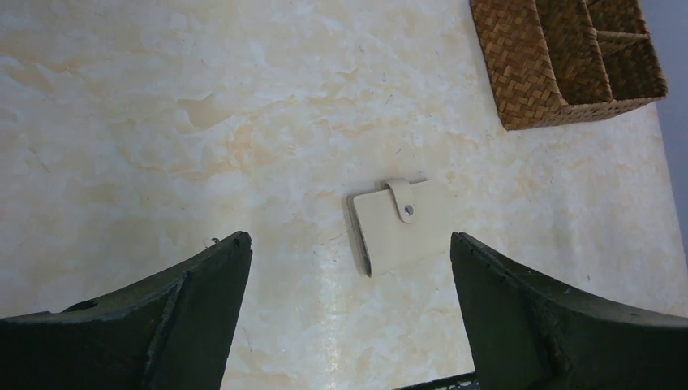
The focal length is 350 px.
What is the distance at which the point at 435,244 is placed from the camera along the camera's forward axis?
348mm

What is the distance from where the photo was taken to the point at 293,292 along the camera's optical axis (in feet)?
0.971

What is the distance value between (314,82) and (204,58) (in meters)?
0.099

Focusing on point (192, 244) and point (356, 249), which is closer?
point (192, 244)

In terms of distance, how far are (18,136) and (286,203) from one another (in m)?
0.189

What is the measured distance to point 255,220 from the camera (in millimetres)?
292

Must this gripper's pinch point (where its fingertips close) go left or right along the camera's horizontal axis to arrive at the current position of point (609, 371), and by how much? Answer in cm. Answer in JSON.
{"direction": "right", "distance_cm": 4.4}

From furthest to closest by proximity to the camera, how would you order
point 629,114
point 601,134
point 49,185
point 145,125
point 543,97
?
point 629,114
point 601,134
point 543,97
point 145,125
point 49,185

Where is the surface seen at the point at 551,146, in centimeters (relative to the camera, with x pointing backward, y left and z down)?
(-48.6, -28.1, -6.8)

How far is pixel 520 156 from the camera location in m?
0.453

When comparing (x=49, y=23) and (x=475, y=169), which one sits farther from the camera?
(x=475, y=169)

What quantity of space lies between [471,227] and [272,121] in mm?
246

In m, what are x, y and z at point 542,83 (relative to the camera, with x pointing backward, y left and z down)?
(-0.390, -0.216, -0.125)

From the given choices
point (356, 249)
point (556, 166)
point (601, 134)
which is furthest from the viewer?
point (601, 134)

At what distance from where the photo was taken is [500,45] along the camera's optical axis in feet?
1.401

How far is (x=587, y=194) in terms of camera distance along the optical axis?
1.657 feet

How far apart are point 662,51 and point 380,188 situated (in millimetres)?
737

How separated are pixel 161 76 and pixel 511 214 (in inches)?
15.66

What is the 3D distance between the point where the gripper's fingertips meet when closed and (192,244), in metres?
0.170

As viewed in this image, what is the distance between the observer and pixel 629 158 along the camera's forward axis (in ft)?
1.883

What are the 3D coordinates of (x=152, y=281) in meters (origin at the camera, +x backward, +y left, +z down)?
(-0.092, 0.052, 0.023)

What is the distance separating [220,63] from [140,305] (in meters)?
0.272

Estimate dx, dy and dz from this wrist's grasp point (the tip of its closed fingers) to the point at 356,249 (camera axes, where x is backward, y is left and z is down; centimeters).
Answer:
(-17.9, -0.6, 3.2)

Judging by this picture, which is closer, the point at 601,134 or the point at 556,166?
the point at 556,166

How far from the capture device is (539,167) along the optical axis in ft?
1.529

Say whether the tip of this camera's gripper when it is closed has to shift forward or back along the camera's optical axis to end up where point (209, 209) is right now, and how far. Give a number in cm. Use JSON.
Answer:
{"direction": "forward", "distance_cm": 12.8}

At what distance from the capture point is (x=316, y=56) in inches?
13.52
